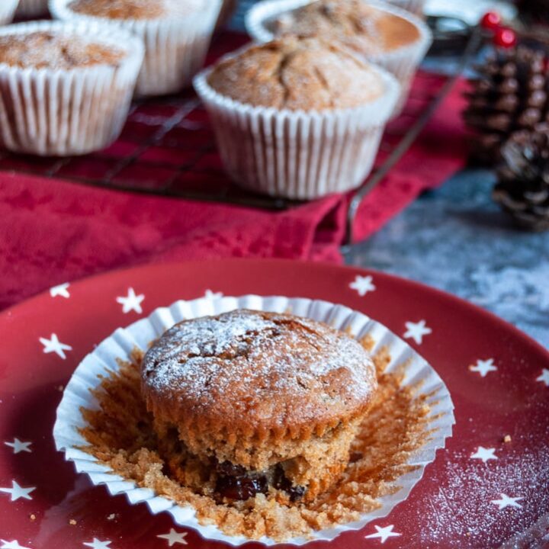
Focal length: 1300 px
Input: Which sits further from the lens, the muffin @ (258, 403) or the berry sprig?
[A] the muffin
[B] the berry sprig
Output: [B] the berry sprig
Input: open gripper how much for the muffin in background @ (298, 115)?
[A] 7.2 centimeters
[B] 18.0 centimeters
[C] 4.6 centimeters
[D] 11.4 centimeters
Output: [A] 7.2 centimeters
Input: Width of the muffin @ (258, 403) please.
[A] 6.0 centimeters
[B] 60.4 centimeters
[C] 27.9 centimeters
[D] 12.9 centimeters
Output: [A] 6.0 centimeters
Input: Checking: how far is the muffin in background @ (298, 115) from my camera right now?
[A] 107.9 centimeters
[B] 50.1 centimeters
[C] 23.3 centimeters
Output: [B] 50.1 centimeters
